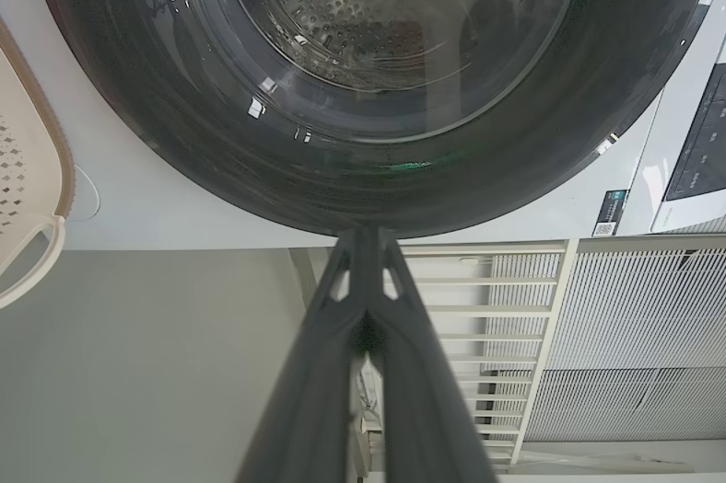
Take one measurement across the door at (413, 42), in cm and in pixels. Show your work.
Physical size ≈ 49.9 cm
Opposite edges: (67, 42), (694, 42)
Size in pixels = 694 - 67 = 627 px
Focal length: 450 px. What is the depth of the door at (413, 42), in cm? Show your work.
Distance = focal length * physical size / size in pixels = 450 * 49.9 / 627 = 35.8 cm
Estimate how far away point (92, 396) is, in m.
0.687
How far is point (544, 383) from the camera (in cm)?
223.2
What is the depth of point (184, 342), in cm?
98.3
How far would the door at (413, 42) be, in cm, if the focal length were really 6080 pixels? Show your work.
Distance = focal length * physical size / size in pixels = 6080 * 49.9 / 627 = 483.9 cm
